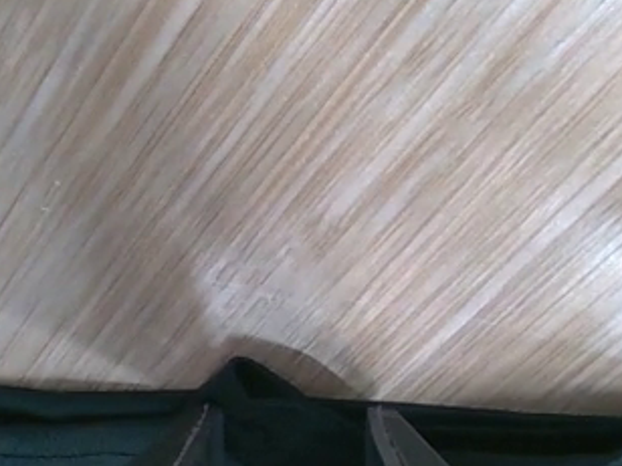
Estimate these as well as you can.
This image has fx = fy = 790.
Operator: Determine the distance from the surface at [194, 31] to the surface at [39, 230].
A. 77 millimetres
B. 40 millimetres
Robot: B. 40 millimetres
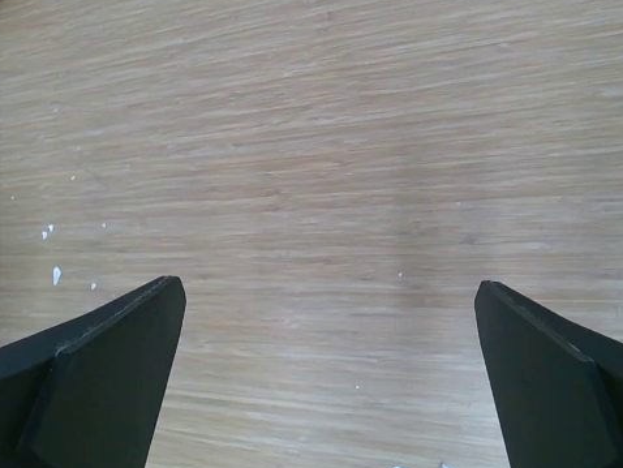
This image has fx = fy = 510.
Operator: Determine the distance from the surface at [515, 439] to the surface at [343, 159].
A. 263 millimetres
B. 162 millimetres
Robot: A. 263 millimetres
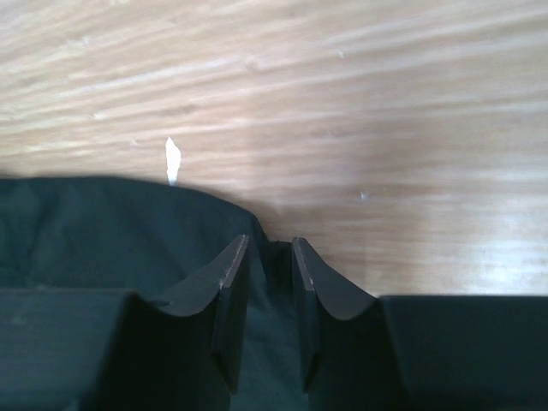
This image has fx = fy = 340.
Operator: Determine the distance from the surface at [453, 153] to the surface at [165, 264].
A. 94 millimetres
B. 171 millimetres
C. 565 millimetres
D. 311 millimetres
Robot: B. 171 millimetres
